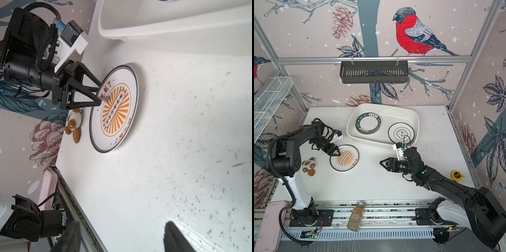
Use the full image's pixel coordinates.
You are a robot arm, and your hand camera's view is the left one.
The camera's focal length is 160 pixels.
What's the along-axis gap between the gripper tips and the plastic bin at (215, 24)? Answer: Around 6.0 centimeters to go.
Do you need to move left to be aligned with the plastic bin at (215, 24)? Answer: no
